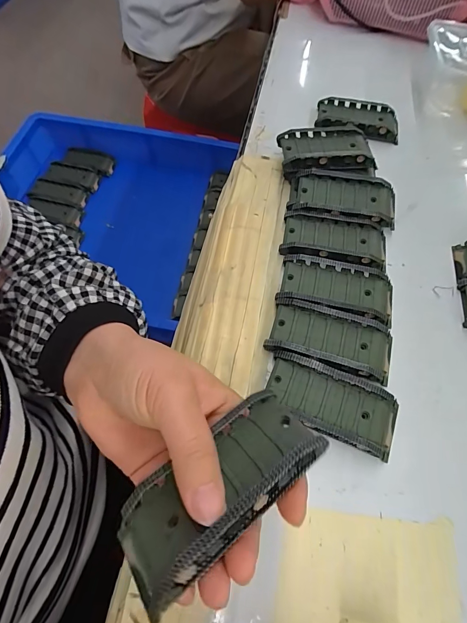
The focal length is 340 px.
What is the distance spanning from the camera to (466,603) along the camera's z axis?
0.202 meters

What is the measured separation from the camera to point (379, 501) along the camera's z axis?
225mm

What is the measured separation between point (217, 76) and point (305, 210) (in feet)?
1.906

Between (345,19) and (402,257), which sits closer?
(402,257)

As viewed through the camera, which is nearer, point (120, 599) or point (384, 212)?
point (120, 599)

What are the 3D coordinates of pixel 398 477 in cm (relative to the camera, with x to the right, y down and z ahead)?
(11.4, 11.3, 23.1)

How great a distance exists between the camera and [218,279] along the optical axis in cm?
29.1

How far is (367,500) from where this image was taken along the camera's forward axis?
8.85 inches

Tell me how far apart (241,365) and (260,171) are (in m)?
0.215

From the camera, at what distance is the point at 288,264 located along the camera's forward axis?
29.4 centimetres

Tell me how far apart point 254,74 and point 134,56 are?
0.883 ft

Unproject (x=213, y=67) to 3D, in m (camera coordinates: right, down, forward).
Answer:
(-0.041, -0.514, 0.699)

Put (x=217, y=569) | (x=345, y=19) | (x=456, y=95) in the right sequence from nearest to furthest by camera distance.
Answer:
(x=217, y=569), (x=456, y=95), (x=345, y=19)

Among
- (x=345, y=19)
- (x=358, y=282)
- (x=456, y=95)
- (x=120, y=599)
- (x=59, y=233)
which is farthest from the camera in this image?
(x=345, y=19)

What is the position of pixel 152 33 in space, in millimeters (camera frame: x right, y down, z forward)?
(-162, -563, 677)

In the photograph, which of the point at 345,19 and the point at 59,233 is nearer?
the point at 59,233

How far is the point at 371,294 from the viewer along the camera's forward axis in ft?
0.910

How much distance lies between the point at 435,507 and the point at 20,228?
36.7 centimetres

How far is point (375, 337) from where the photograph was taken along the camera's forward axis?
260 millimetres

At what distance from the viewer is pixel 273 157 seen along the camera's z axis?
0.364 m

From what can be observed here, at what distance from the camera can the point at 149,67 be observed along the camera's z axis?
0.726 meters

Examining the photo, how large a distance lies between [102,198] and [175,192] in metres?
0.145

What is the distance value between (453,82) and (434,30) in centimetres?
8.0
